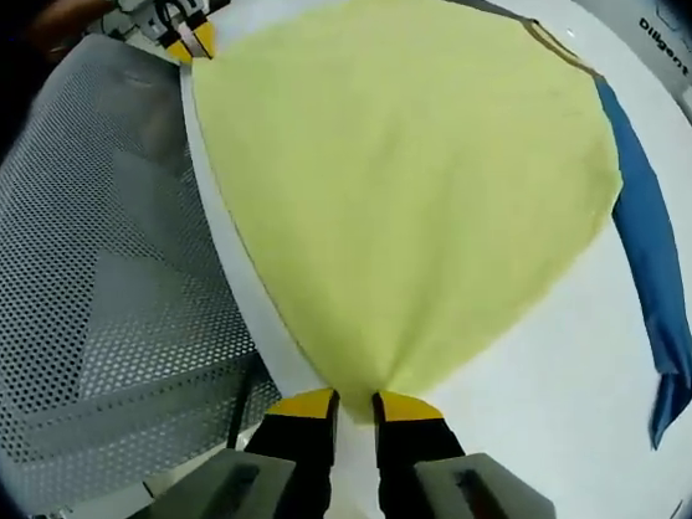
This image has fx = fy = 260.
measured depth of the point at (210, 163): 160 millimeters
true distance the point at (260, 191) to the point at (210, 163): 55 millimeters
the point at (526, 159) depth: 132 millimeters
camera-to-point at (405, 111) distance: 149 millimeters
camera range to the point at (260, 191): 147 millimeters
